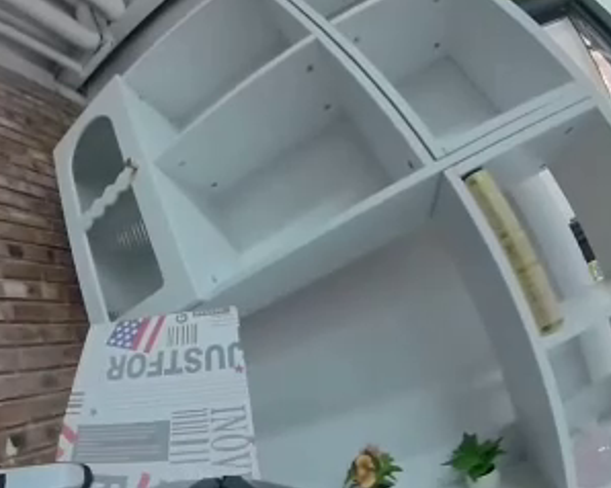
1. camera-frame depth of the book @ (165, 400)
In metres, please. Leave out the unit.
0.22
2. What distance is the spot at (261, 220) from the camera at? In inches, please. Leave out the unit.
29
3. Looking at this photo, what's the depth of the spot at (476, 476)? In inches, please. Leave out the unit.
18
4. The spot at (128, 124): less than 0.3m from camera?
No
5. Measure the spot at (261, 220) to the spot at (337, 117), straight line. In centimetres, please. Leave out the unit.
29
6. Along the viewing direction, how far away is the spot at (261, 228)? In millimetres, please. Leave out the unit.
736
